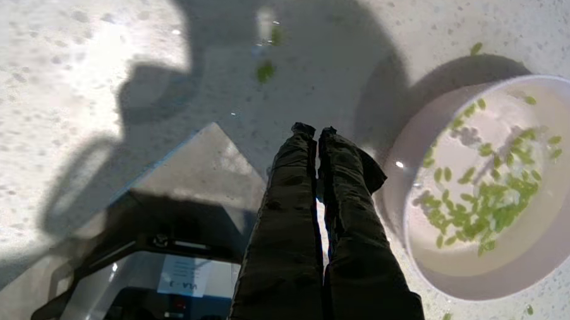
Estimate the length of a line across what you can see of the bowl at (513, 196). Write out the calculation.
Real span ≈ 12.1 cm
Edges: (450, 92), (557, 267)
Span in pixels = √((557 - 450)² + (267 - 92)²) = 205 px
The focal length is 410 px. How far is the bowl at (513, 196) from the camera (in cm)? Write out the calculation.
Distance from the camera = focal length · real span / span in pixels = 410 · 12.1 / 205 = 24.2 cm
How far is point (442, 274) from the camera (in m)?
0.248
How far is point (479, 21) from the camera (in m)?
0.233
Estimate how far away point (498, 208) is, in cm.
25.5
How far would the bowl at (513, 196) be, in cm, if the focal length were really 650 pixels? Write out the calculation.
Distance from the camera = focal length · real span / span in pixels = 650 · 12.1 / 205 = 38.4 cm
